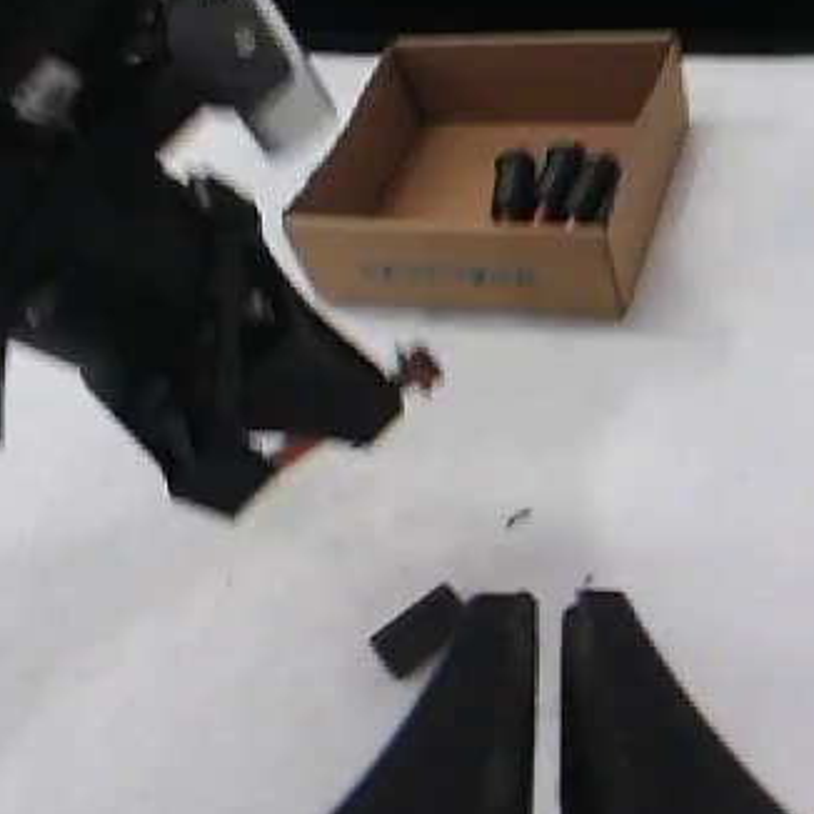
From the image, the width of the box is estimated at 16.4 centimetres.
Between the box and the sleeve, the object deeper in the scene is the box.
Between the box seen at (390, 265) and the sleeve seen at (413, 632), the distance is 17.3 centimetres.
